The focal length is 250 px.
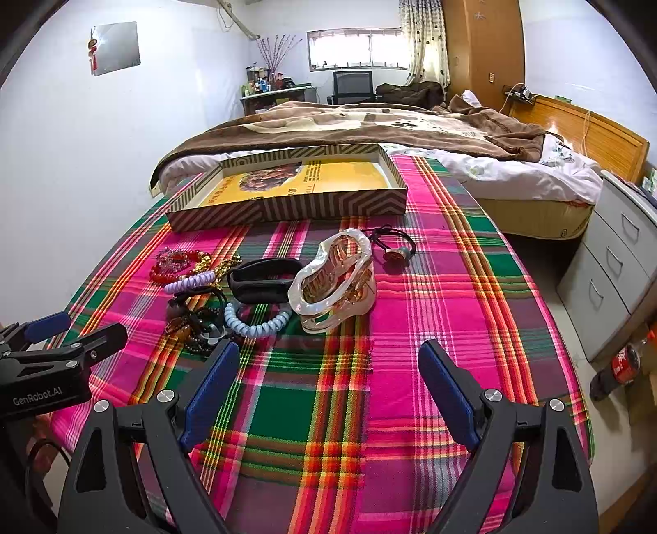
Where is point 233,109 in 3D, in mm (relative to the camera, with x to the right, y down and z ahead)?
(-951, -1694, 2048)

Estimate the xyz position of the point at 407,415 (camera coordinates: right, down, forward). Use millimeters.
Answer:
(48, 84, 130)

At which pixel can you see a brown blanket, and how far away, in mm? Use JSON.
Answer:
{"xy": [349, 123], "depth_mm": 1027}

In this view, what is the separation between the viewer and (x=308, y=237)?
0.902ft

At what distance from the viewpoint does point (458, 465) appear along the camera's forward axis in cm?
9.9

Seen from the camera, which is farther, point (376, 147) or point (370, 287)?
point (376, 147)

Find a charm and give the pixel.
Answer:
(396, 247)

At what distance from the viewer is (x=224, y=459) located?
0.372 ft

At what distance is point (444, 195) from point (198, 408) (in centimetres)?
38.1

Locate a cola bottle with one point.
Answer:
[620, 368]

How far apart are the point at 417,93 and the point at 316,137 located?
6.296 ft

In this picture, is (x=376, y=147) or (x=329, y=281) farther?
(x=376, y=147)

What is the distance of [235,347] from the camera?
108 millimetres

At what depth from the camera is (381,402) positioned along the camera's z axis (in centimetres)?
13.8

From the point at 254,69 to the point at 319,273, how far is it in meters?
3.16

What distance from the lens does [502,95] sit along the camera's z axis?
131.2 cm

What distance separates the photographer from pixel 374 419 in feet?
0.43

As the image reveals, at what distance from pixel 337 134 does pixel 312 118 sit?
32.3 centimetres

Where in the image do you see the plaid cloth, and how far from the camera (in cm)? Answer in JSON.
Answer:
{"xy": [431, 312], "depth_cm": 18.6}

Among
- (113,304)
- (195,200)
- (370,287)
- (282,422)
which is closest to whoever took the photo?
(282,422)

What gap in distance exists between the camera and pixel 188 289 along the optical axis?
188 mm
